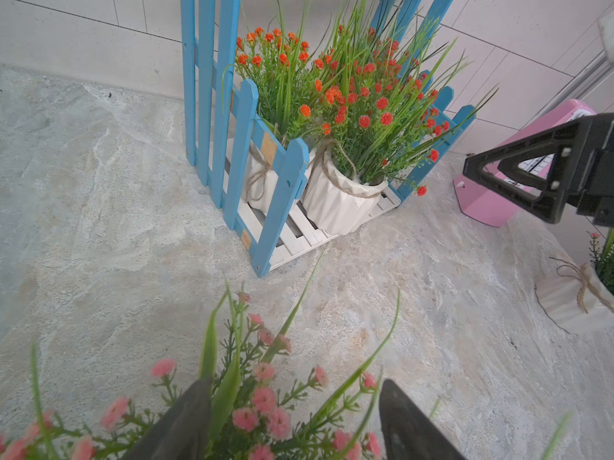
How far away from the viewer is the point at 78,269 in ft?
0.79

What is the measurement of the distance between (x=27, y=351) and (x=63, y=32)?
40.8 centimetres

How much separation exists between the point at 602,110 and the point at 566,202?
1.910 feet

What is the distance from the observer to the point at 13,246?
0.23 metres

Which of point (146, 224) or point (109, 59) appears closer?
point (146, 224)

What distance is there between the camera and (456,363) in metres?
0.32

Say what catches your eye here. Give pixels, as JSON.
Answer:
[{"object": "pink plant", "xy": [256, 401]}]

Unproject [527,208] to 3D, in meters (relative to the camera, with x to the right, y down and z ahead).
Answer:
(0.173, -0.015, 0.210)

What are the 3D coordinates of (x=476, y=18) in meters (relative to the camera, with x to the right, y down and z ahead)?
(0.290, -0.340, 0.466)

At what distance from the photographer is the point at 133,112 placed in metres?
0.38

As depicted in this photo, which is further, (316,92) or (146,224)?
(146,224)

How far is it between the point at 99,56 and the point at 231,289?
1.327 feet

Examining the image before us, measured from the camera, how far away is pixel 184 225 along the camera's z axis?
304 mm

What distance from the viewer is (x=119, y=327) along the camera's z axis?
0.741ft

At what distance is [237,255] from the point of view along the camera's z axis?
0.30m

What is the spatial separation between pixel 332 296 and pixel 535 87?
65.3cm

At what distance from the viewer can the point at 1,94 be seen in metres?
0.33

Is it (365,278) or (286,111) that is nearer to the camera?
(286,111)
